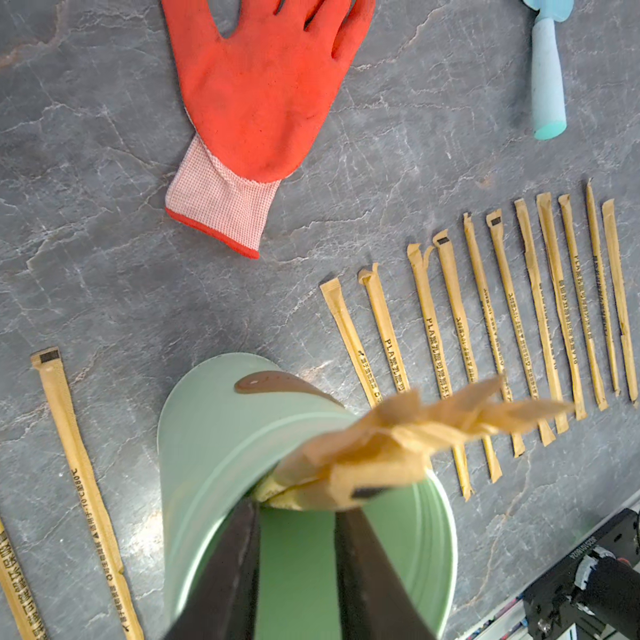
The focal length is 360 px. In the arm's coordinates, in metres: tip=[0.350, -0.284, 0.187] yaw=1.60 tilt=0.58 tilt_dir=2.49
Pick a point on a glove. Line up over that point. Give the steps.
Glove: pixel (262, 78)
Spot straight below the gripper: (198, 387)
Error right in the image ≈ 0.042 m
Error up in the image ≈ 0.196 m
Image right, in the arm's axes = (cos(yaw), sin(yaw)) = (cos(1.60), sin(1.60)) = (-0.029, 1.000)
Image up, in the arm's axes = (-sin(yaw), cos(yaw)) = (-1.000, -0.029)
Move = error right × image right + error up × image up = 0.042 × (-0.029, 1.000) + 0.196 × (-1.000, -0.029) = (-0.197, 0.036) m
Goal = tip + move = (0.350, -0.284) + (-0.197, 0.036) = (0.153, -0.248) m
Length of the move = √((-0.197)² + 0.036²) = 0.200 m
Lined up to begin with (within 0.02 m)? 0.200 ≥ 0.02, so no
